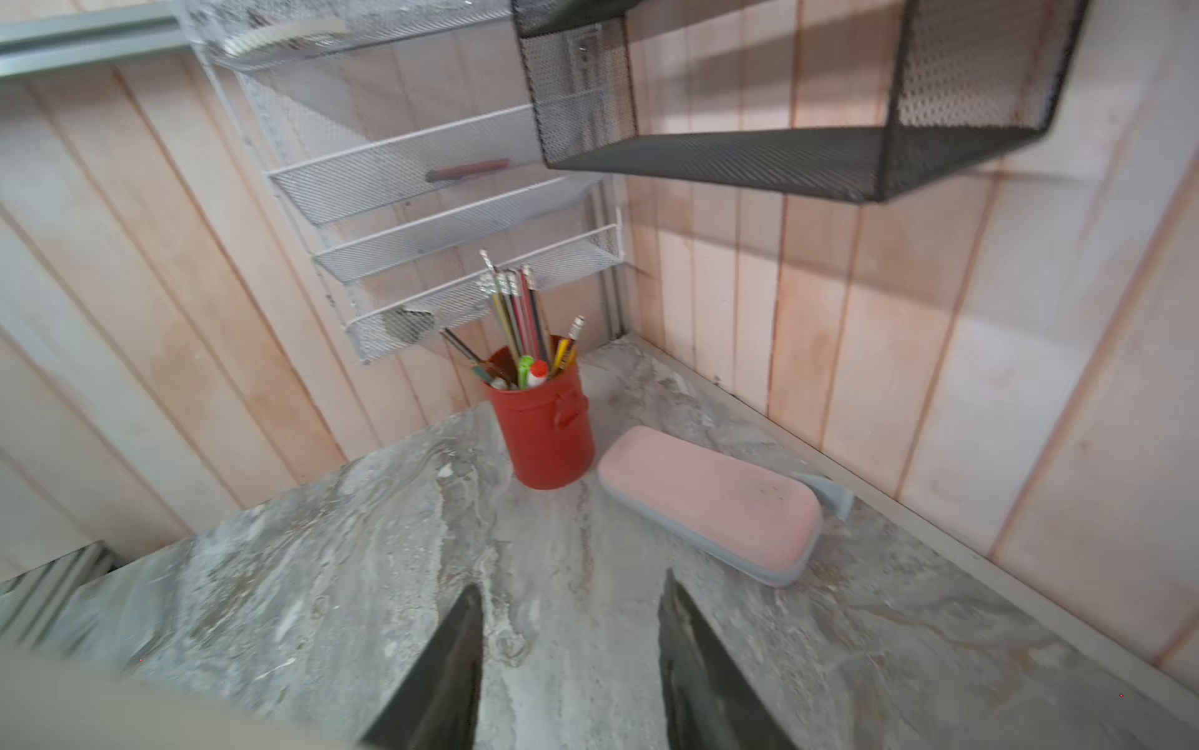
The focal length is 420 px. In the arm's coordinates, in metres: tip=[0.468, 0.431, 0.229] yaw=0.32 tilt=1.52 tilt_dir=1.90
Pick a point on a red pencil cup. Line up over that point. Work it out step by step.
Red pencil cup: pixel (543, 415)
Going straight down, the gripper lands: below the image
Error right in the image ≈ -0.058 m
Error up in the image ≈ 0.253 m
Image right, in the arm's axes = (cos(yaw), sin(yaw)) = (cos(0.32), sin(0.32)) = (0.949, 0.315)
Image up, in the arm's axes = (-sin(yaw), cos(yaw)) = (-0.315, 0.949)
Move = error right · image right + error up · image up = -0.058 · (0.949, 0.315) + 0.253 · (-0.315, 0.949) = (-0.135, 0.222) m
New position = tip + move = (0.468, 0.431) + (-0.135, 0.222) = (0.333, 0.653) m
Distance to move = √((-0.135)² + 0.222²) = 0.260 m
Lined up already (within 0.02 m)? 0.260 ≥ 0.02, so no
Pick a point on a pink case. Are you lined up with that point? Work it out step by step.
Pink case: pixel (722, 501)
Going straight down, the gripper lands: below the image
Error right in the image ≈ 0.078 m
Error up in the image ≈ 0.178 m
Image right, in the arm's axes = (cos(yaw), sin(yaw)) = (cos(0.32), sin(0.32)) = (0.949, 0.315)
Image up, in the arm's axes = (-sin(yaw), cos(yaw)) = (-0.315, 0.949)
Move = error right · image right + error up · image up = 0.078 · (0.949, 0.315) + 0.178 · (-0.315, 0.949) = (0.018, 0.193) m
New position = tip + move = (0.468, 0.431) + (0.018, 0.193) = (0.486, 0.624) m
Distance to move = √(0.018² + 0.193²) = 0.194 m
Lined up (within 0.02 m)? 0.194 ≥ 0.02, so no
